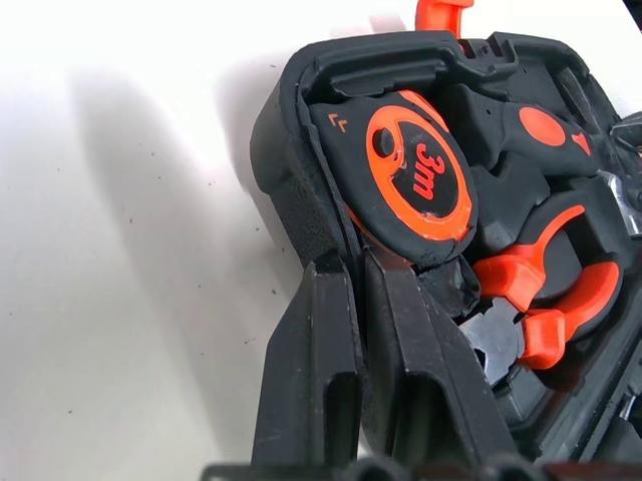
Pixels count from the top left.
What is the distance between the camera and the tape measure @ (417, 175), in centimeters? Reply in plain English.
The camera sees the tape measure @ (417, 175) at a depth of 11.5 cm.

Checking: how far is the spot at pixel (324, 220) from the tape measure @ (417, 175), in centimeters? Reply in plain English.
The estimated distance from the tape measure @ (417, 175) to the spot at pixel (324, 220) is 3.6 cm.

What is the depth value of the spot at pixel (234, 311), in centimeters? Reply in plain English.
Along the camera's viewing axis, the spot at pixel (234, 311) is 10.8 cm out.

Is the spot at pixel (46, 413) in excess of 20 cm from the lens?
No

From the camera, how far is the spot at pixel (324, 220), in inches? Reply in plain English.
The range from the camera to the spot at pixel (324, 220) is 3.8 in.

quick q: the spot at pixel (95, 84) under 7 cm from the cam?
No

